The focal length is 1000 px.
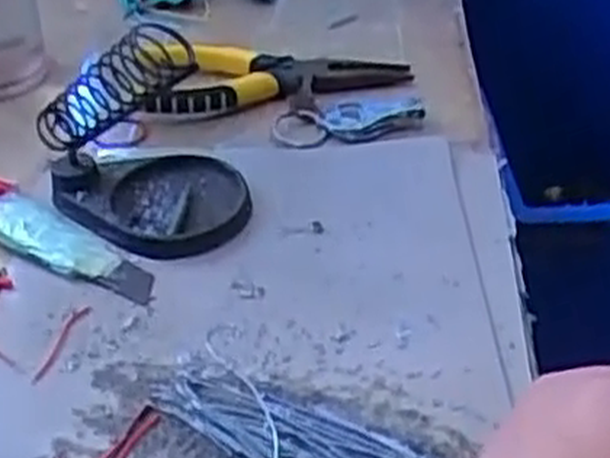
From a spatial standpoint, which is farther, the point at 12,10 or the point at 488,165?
the point at 12,10

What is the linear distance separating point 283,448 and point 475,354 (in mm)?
89

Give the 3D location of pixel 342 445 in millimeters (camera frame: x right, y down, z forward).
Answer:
(13, 78, 359)

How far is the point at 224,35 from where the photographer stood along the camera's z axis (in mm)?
659

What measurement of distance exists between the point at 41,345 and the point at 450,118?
0.253 m

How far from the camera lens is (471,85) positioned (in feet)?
1.854

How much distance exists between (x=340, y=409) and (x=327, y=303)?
6.0 centimetres

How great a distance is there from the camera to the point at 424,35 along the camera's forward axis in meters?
0.627

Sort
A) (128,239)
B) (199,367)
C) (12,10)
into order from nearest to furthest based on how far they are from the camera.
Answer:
1. (199,367)
2. (128,239)
3. (12,10)

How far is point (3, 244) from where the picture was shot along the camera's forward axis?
454 millimetres

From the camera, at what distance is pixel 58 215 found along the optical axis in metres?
0.465

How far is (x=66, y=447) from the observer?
0.365 m

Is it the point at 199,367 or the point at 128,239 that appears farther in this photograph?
the point at 128,239

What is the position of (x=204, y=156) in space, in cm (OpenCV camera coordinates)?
(-5.1, -3.7, 50.7)

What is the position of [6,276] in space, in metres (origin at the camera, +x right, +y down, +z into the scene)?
(-0.133, 0.021, 0.441)

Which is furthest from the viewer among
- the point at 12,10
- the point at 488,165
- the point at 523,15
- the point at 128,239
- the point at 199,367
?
the point at 523,15

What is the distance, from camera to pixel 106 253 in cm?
44.8

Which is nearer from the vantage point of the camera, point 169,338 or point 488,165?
point 169,338

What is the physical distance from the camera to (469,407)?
1.223 ft

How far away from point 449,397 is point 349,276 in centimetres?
8.2

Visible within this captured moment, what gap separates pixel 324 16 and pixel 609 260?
23.1cm

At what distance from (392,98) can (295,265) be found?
151mm

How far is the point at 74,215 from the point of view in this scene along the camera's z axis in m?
0.469
